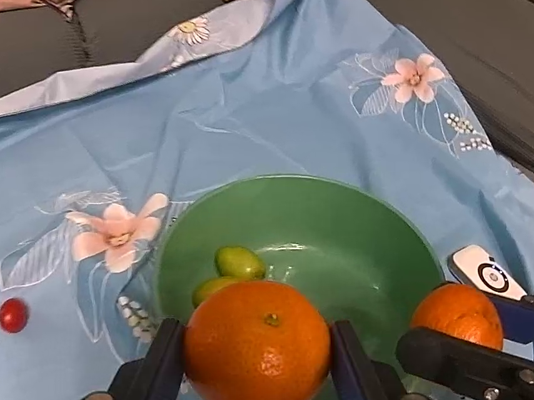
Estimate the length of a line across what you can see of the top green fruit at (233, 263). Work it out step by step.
Real size ≈ 4.0 cm
Edges: (215, 263), (264, 263)
Size in the image = 264 − 215 = 49 px
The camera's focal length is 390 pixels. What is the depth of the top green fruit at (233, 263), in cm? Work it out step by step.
Distance from the camera = focal length × real size / size in the image = 390 × 4.0 / 49 = 31.8 cm
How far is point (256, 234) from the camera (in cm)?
33.7
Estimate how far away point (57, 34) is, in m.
0.47
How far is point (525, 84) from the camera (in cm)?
55.8
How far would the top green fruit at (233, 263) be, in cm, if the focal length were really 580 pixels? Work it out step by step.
Distance from the camera = focal length × real size / size in the image = 580 × 4.0 / 49 = 47.3 cm
